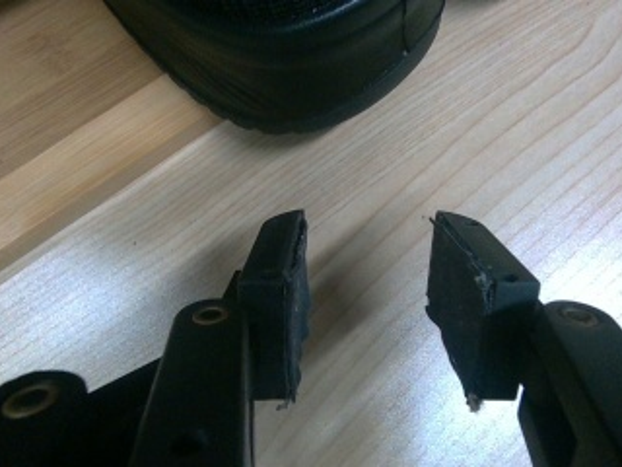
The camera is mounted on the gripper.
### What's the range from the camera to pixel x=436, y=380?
Around 0.129 metres.

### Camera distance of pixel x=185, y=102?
Close to 0.139 metres.

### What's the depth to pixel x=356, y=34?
It's 0.099 metres away.

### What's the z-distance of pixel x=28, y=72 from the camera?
It's 0.148 metres away.

